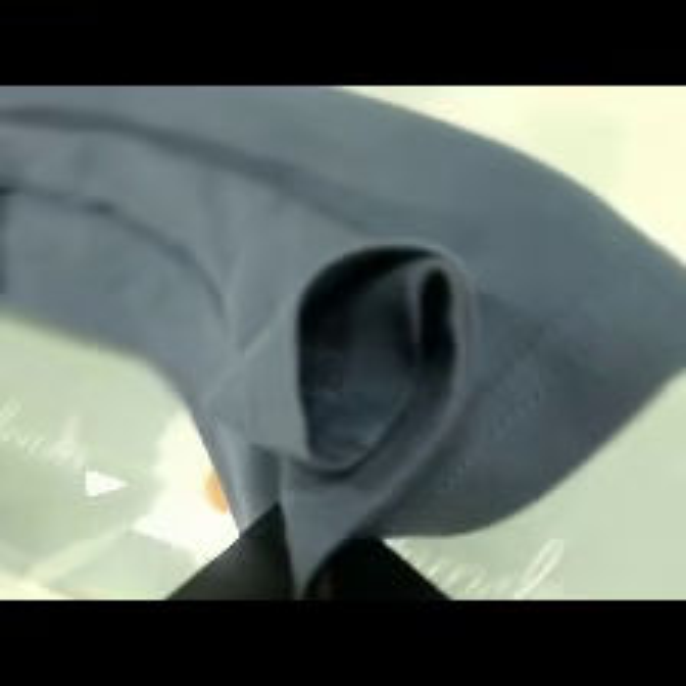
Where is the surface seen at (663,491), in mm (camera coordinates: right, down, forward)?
(158, 48, 305)

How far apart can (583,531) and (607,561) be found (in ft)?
0.057

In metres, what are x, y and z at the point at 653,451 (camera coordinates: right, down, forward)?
(0.153, 0.030, 0.302)

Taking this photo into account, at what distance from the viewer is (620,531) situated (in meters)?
0.320

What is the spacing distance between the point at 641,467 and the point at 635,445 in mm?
10

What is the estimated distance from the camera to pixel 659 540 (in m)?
0.312

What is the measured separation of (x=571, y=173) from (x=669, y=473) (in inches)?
5.28

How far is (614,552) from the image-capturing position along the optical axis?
323mm

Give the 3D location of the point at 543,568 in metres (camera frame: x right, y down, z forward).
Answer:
(0.120, 0.091, 0.342)

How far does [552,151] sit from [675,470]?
144 mm

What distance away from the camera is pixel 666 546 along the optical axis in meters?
0.311

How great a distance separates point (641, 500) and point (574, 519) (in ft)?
0.102

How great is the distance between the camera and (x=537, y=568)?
34.4 centimetres

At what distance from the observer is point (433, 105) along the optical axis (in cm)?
30.7

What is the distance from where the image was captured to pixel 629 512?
315 millimetres

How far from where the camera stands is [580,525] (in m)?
0.328

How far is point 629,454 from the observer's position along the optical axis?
308 mm
